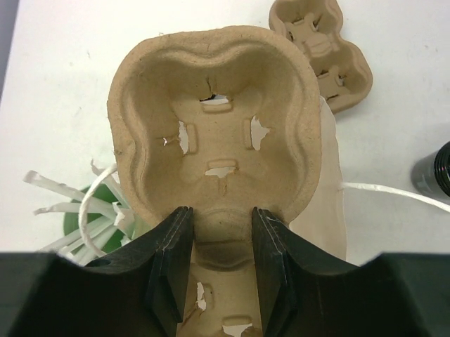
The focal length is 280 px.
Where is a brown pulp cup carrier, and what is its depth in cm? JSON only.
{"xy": [249, 64], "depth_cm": 13.6}
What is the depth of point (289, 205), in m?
0.14
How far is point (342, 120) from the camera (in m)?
0.47
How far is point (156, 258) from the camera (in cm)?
7.7
